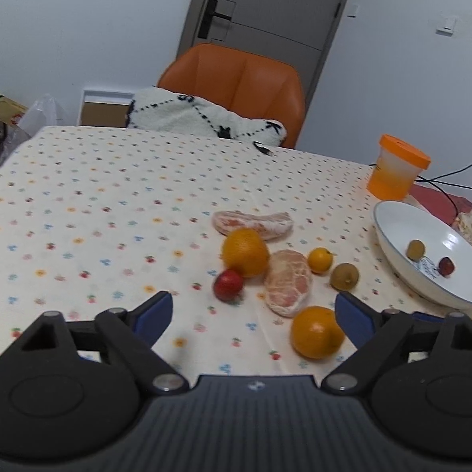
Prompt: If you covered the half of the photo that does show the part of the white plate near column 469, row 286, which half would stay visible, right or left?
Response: Left

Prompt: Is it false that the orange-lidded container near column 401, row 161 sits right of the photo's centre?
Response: No

